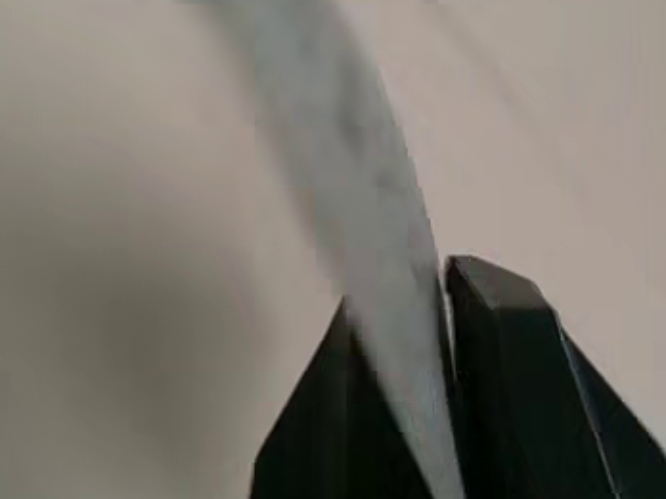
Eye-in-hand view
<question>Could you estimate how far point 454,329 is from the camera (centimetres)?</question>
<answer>Roughly 7.8 cm from the viewpoint.</answer>
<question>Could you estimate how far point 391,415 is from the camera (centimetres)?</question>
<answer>Roughly 7.0 cm from the viewpoint.</answer>
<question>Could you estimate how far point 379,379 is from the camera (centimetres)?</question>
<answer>Roughly 7.2 cm from the viewpoint.</answer>
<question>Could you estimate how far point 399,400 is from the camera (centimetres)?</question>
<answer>Roughly 7.1 cm from the viewpoint.</answer>
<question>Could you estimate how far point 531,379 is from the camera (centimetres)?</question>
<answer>Roughly 6.7 cm from the viewpoint.</answer>
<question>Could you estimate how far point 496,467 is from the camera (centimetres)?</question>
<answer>Roughly 6.4 cm from the viewpoint.</answer>
